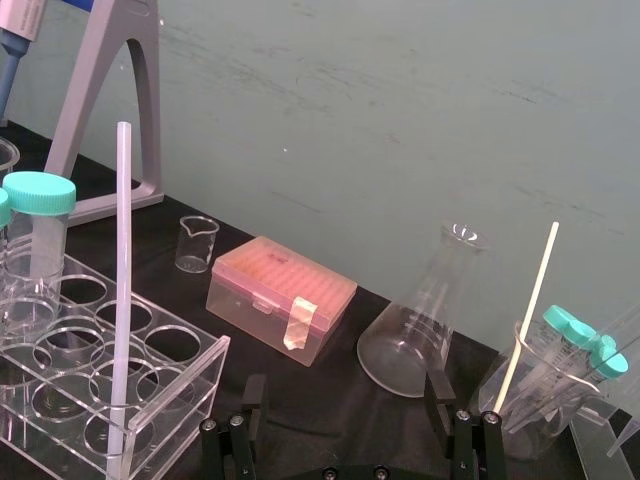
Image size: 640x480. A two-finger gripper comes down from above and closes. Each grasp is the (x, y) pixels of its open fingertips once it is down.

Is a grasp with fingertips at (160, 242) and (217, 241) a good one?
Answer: Yes

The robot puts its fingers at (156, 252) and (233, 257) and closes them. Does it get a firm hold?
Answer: Yes

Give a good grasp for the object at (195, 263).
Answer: [[164, 243], [223, 254]]

